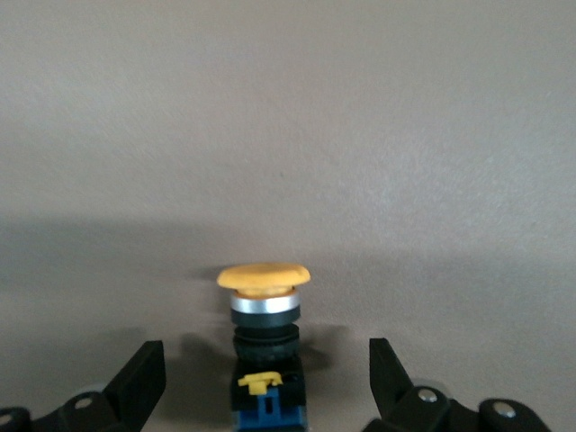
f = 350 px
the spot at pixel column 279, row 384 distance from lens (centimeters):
13.1
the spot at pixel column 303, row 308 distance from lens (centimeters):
16.3
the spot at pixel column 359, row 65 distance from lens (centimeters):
16.6
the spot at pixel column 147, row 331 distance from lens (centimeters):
16.1
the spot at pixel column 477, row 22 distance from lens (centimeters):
17.0
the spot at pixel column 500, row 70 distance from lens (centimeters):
17.1
